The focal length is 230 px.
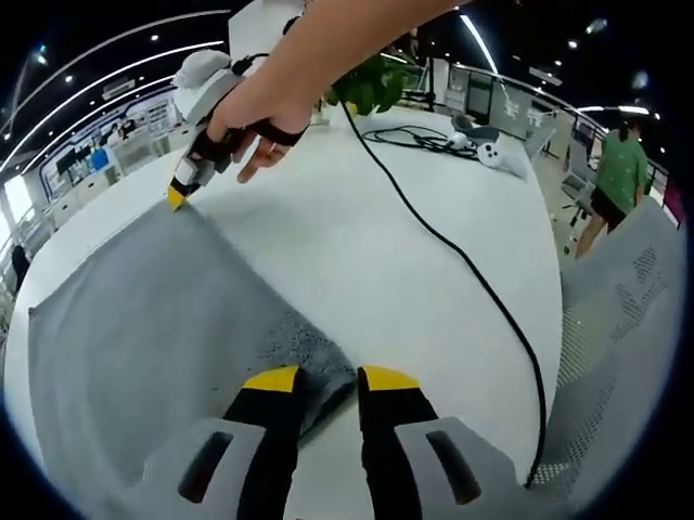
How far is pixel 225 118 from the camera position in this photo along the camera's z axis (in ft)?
0.515

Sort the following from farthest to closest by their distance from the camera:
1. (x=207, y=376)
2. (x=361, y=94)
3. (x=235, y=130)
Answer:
(x=361, y=94)
(x=235, y=130)
(x=207, y=376)

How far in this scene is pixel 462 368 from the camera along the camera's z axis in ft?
0.392

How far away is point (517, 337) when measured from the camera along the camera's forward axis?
0.426 feet

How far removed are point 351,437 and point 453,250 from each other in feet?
0.590

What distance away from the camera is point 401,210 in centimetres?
25.2

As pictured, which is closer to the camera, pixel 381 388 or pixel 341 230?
pixel 381 388

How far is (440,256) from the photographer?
19.6cm

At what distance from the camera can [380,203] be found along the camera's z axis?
0.863 feet

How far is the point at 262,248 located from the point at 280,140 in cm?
11.0

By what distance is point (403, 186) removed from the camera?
299 mm

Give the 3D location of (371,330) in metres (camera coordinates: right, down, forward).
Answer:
(0.020, 0.043, 0.144)

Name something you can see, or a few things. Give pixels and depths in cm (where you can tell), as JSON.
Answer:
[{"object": "green plant", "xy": [369, 81], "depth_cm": 44.9}, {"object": "grey towel", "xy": [153, 326], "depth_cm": 13.6}, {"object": "white table", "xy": [358, 250], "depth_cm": 20.1}, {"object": "black cable", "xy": [495, 296]}]

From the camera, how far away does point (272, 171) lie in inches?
13.75

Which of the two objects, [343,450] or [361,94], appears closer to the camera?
[343,450]

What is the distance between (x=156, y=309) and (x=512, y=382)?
27.9cm

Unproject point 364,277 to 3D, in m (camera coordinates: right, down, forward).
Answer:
(0.019, 0.011, 0.178)

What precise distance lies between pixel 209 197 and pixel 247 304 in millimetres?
228
